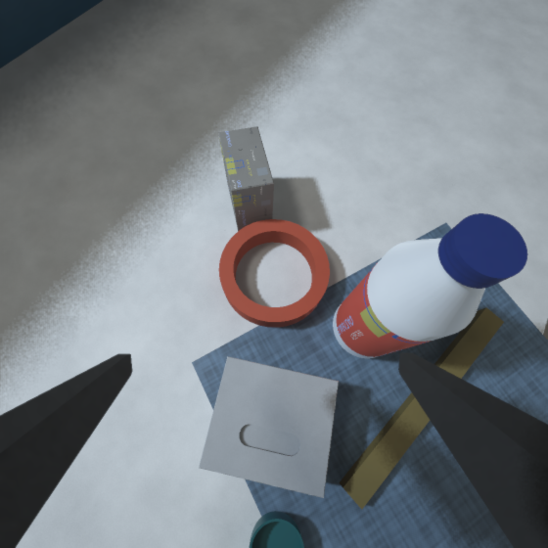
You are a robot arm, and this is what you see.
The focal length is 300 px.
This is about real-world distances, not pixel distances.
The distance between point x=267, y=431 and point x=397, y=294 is 5.4 in.
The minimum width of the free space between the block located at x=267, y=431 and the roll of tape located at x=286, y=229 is 1.4 in.
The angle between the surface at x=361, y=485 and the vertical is 90°.
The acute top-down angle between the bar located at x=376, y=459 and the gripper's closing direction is 44°.
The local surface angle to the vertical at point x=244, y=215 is 0°.
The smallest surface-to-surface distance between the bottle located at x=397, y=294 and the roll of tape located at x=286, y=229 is 0.7 in.
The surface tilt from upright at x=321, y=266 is 90°.
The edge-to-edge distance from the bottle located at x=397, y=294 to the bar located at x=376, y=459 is 1.5 in.
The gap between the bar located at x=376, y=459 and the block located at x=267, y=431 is 0.8 in.
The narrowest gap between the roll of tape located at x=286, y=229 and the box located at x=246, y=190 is 0.2 in.
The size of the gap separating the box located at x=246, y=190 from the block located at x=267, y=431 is 5.1 in.
